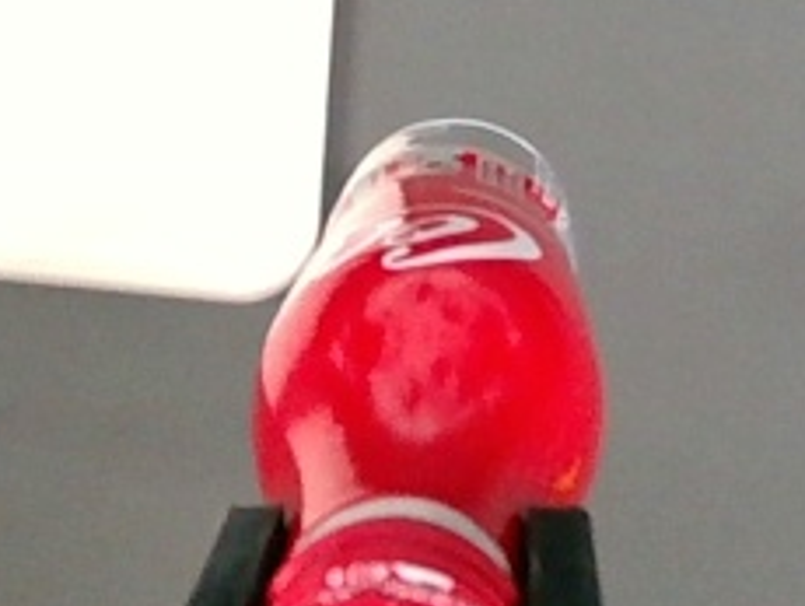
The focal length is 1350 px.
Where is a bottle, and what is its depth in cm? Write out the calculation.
Location: (428, 408)
Endpoints: (262, 487), (581, 493)
Size in the image = sqrt((581 - 262)^2 + (493 - 487)^2) = 319 px
True size ≈ 3.6 cm
Distance = focal length * true size / size in the image = 1350 * 3.6 / 319 = 15.2 cm
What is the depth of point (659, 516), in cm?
57.4
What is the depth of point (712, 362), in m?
0.564
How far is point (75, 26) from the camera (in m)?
0.550
